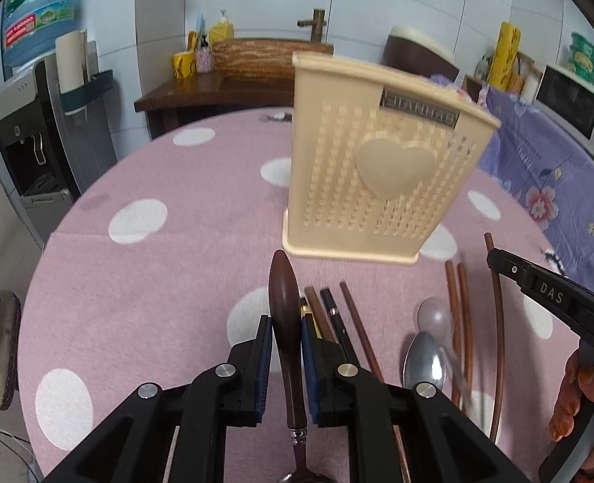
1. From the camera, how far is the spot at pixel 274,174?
The z-distance from the camera to the spot at pixel 274,174 is 30.6 centimetres.
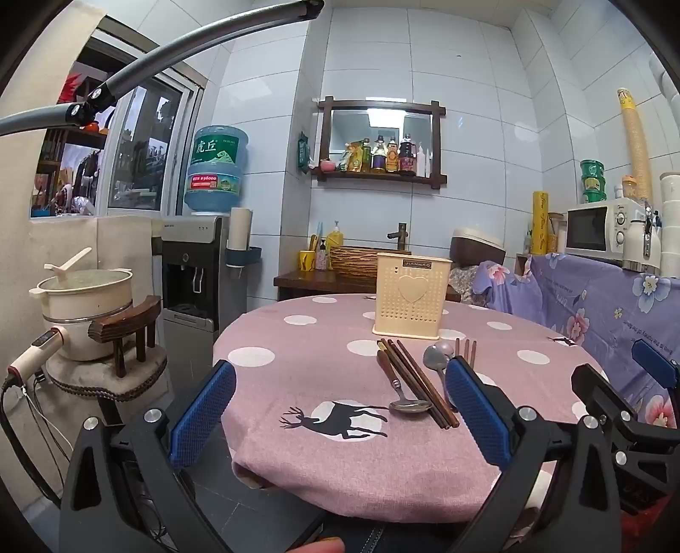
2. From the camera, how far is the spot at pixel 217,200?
The z-distance from the camera to the spot at pixel 217,200 is 96.8 centimetres.
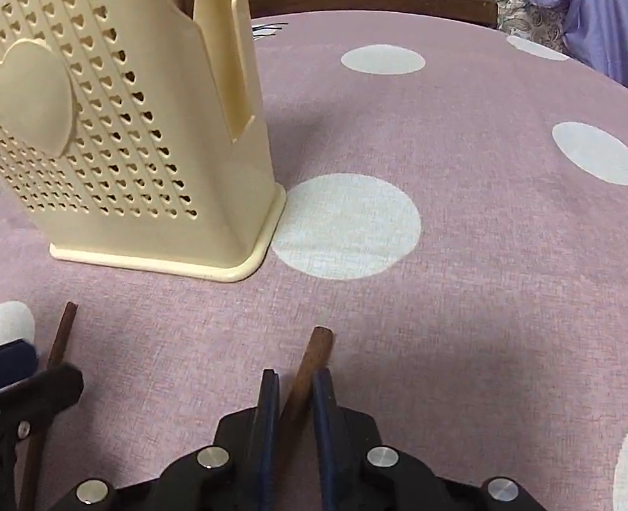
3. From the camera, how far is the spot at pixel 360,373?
The z-distance from the camera to the spot at pixel 360,373 is 13.2 centimetres.
